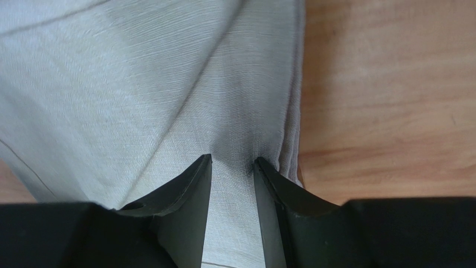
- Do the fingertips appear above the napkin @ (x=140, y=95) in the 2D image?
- No.
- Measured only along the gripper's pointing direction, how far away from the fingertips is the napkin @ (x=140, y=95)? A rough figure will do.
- 30 mm.
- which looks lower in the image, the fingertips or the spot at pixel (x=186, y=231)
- The spot at pixel (x=186, y=231).
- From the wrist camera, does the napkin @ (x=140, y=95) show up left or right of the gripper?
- Left.
